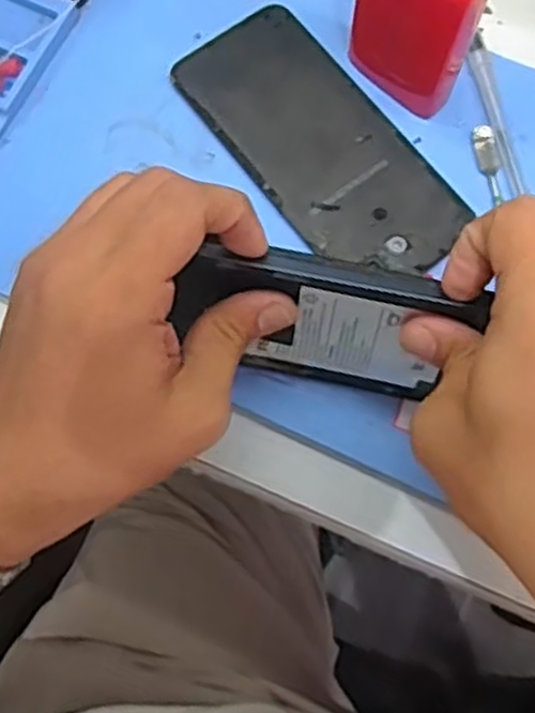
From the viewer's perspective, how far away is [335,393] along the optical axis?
0.376 m

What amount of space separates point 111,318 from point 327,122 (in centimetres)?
18.6

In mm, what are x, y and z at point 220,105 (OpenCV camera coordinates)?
(-23, -125, 398)

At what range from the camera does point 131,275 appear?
267 mm

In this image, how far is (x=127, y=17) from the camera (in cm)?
41.3

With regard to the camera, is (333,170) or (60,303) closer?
(60,303)

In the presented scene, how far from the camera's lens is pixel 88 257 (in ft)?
0.903

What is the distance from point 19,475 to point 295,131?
0.697 ft

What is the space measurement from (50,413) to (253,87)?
207 millimetres

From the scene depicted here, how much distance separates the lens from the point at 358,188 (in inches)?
15.42

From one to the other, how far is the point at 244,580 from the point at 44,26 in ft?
1.209

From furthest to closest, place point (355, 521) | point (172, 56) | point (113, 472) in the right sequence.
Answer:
point (172, 56), point (355, 521), point (113, 472)

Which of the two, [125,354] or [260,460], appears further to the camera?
[260,460]

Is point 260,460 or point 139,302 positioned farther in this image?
point 260,460

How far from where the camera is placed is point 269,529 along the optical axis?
59.0 cm

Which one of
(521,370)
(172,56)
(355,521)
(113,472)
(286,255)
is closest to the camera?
(521,370)

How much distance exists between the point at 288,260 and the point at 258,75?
137 mm

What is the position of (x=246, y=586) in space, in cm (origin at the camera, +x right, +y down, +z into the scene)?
(-1.4, 15.1, 56.5)

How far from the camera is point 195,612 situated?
1.826 ft

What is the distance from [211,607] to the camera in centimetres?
55.9

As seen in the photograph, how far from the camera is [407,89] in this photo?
1.271ft

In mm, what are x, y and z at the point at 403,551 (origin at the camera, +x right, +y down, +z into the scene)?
(60, 85, 370)

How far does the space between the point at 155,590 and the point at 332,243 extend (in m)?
0.284
